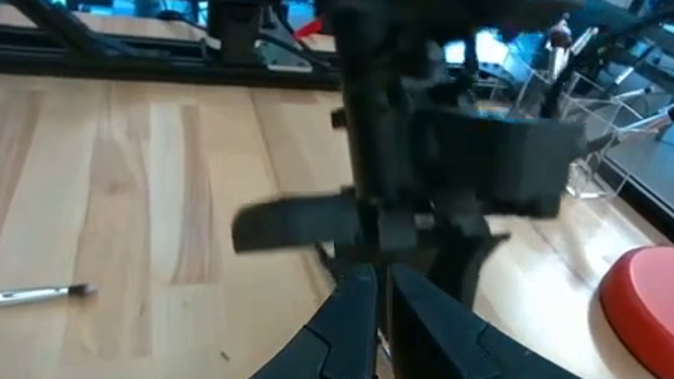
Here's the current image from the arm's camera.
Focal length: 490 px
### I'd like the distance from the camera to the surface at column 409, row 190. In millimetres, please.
228

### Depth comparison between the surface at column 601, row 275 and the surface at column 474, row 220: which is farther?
surface at column 601, row 275

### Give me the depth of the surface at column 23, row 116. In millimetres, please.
407

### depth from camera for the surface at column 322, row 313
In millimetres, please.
79

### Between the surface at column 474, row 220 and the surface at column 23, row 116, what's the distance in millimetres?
374

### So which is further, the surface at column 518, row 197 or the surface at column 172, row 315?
surface at column 172, row 315

